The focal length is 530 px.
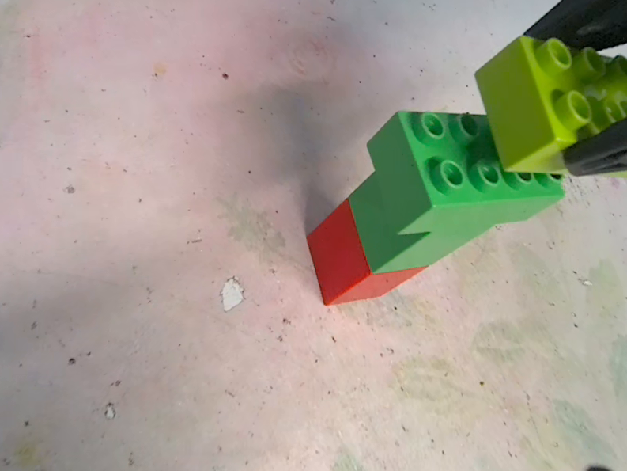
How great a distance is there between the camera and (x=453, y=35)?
1.195ft

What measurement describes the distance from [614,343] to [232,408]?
9.43 inches

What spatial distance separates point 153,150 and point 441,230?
0.412ft

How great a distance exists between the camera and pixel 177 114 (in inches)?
9.38

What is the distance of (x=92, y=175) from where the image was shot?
21.1cm

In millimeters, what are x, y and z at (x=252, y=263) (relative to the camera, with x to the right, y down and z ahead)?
(-26, 11, 230)

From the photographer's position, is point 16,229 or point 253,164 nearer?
point 16,229

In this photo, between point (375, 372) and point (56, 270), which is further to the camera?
point (375, 372)

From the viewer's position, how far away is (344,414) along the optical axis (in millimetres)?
226

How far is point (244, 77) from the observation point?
0.264 meters

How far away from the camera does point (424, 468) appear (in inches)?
9.23

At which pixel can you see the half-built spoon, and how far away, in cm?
[428, 201], 15.3 cm

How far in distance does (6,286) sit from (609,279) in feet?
1.093

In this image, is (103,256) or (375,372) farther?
(375,372)

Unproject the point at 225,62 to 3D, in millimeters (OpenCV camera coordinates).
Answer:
(-45, -82, 262)

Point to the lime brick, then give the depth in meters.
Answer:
(530, 101), 0.139 meters

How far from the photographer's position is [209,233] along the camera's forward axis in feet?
0.741

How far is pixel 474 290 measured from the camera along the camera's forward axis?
0.285 metres

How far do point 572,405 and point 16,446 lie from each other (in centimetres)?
25.5
